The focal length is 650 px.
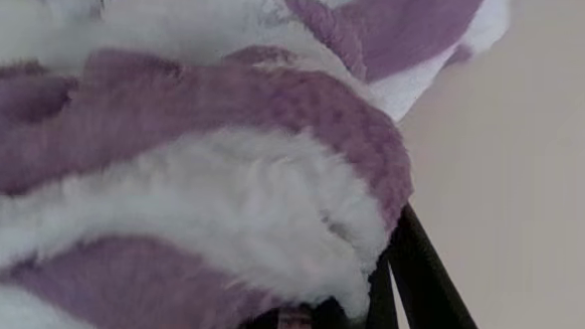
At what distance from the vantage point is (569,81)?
0.234 meters

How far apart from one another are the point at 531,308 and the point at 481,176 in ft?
0.185

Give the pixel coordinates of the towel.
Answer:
(167, 172)

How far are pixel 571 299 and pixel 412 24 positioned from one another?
5.28 inches

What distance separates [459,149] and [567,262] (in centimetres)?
6.5

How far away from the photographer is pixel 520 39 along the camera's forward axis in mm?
227

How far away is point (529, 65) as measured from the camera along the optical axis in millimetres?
230

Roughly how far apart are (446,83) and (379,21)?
0.181ft

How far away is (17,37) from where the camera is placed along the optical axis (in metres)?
0.191

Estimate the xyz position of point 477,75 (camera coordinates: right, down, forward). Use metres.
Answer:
(0.064, -0.030, 0.225)

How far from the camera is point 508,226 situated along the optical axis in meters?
0.236

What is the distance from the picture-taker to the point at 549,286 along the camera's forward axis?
9.58 inches

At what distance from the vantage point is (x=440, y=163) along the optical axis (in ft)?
0.742

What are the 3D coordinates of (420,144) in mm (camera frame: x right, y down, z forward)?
(44, -7, 224)

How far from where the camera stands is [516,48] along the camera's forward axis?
22.7 centimetres
